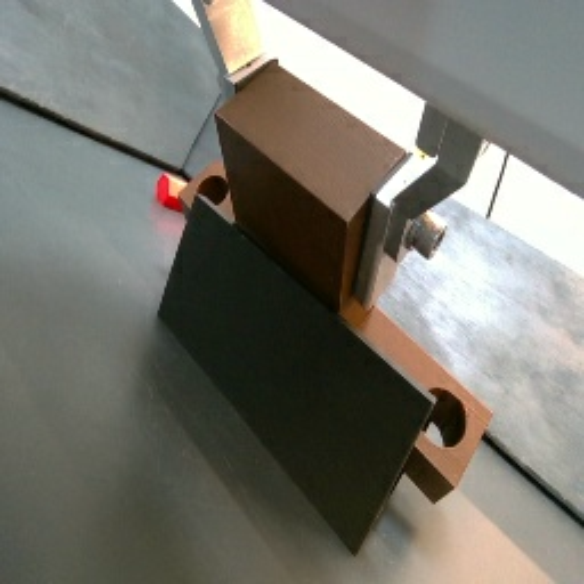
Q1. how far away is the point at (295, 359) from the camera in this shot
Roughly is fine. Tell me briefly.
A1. The point at (295, 359) has a depth from the camera of 14 centimeters.

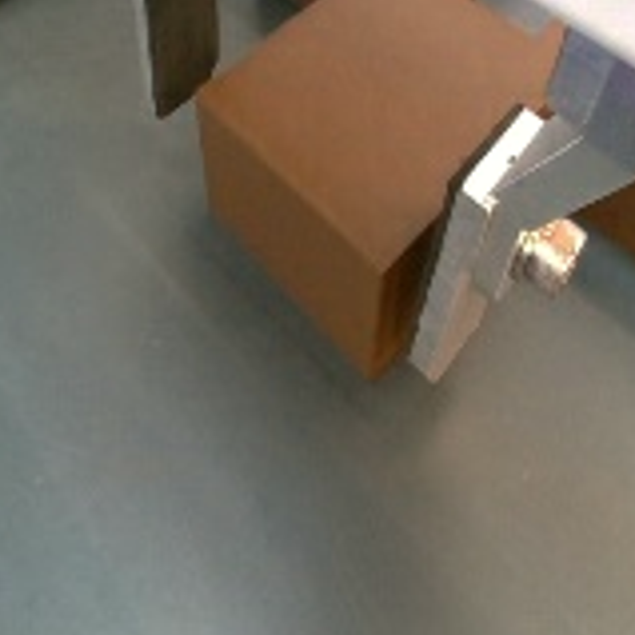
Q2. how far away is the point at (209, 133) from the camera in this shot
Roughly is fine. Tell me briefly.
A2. The point at (209, 133) has a depth from the camera of 15 centimeters.

